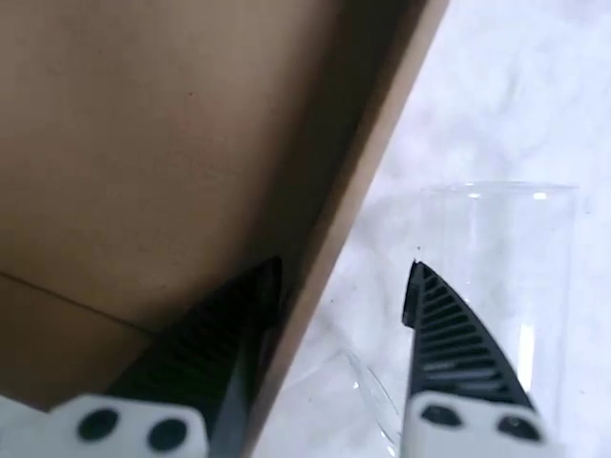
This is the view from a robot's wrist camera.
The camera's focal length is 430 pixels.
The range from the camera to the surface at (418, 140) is 0.15 meters.
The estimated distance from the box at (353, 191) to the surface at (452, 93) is 0.07 meters.
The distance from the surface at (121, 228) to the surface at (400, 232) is 0.10 meters.
